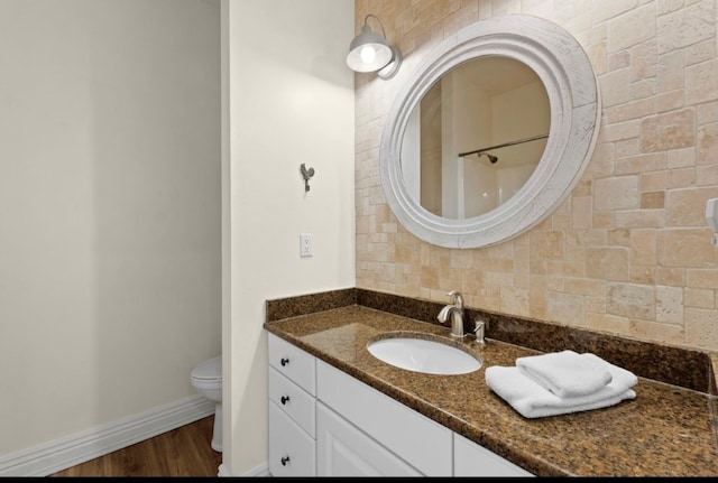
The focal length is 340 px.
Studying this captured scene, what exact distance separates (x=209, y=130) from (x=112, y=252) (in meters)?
0.94

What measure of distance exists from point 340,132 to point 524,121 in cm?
92

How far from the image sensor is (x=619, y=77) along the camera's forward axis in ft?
3.13

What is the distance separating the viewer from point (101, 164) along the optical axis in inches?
71.4

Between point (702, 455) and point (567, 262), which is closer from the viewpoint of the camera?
point (702, 455)

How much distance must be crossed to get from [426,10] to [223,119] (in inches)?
39.3

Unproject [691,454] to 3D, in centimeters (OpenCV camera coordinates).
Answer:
(60, 38, 60)

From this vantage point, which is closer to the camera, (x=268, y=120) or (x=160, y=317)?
(x=268, y=120)

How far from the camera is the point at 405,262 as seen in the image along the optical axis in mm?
1583

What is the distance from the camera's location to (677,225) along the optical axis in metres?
0.87

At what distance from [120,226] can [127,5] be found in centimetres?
125

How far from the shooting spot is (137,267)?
193cm

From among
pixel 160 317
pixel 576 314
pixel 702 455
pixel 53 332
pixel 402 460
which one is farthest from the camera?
pixel 160 317

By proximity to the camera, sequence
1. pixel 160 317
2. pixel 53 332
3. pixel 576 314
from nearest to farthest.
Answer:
pixel 576 314
pixel 53 332
pixel 160 317

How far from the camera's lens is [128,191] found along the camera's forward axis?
190 centimetres

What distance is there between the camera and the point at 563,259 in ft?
3.51

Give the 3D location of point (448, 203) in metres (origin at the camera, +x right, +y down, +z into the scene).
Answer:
(0.37, -0.16, 1.41)

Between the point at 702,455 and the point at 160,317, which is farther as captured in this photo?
the point at 160,317

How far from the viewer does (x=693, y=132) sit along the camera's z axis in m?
0.84

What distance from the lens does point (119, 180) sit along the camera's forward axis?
1.87m

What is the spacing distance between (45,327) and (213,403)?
103 cm

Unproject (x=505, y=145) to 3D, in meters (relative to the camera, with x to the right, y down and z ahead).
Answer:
(0.53, -0.35, 1.22)

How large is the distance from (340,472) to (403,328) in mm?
555
